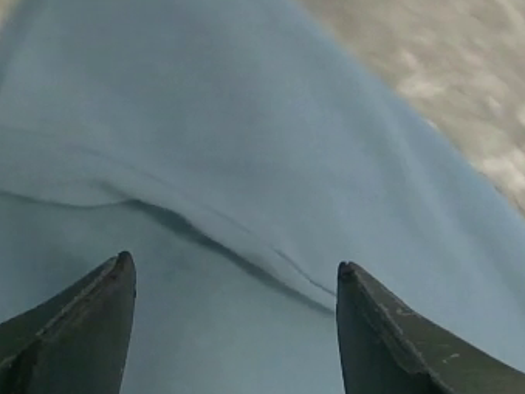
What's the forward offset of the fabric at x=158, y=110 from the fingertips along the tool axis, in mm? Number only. 88
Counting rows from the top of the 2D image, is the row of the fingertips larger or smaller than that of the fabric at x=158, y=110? larger
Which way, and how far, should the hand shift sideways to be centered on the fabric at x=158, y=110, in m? left: 0.032
